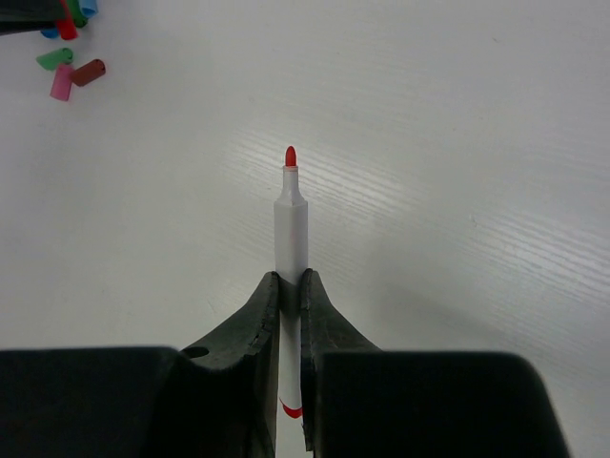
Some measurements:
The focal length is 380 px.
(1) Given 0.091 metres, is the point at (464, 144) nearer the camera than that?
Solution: No.
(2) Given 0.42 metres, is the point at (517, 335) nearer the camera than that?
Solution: Yes.
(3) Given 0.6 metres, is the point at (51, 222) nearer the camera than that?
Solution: Yes.
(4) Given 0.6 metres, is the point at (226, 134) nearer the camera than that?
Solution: Yes.
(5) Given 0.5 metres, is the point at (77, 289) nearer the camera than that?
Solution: Yes.
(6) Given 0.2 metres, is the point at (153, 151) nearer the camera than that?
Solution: No.
